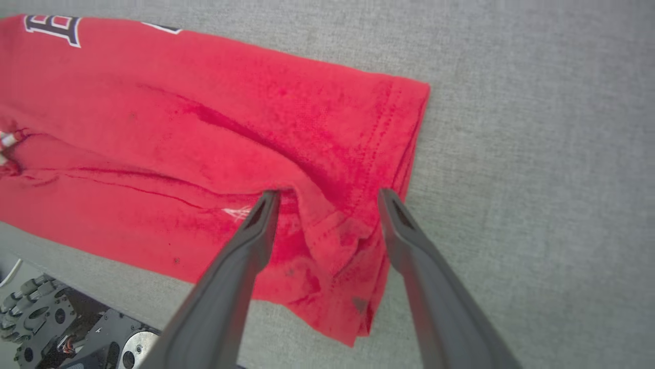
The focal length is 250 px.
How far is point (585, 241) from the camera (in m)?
0.115
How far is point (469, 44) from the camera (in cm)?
13.0
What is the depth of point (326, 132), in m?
0.135
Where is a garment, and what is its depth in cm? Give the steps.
Pixel: (171, 119)
Endpoints: (165, 273), (219, 37)
Span in pixels = √((219 − 165)² + (273 − 37)²) = 242 px
Real span ≈ 14.7 cm
Distance from the camera = focal length × real span / span in pixels = 250 × 14.7 / 242 = 15.2 cm
